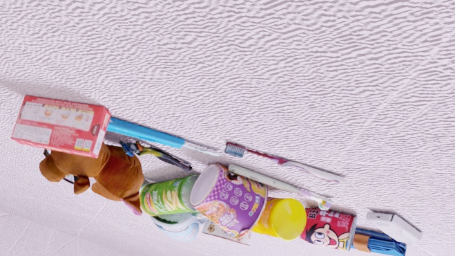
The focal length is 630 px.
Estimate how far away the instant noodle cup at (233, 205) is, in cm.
107.5
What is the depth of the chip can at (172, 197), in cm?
126.1
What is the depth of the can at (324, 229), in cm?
115.2
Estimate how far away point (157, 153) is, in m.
1.080
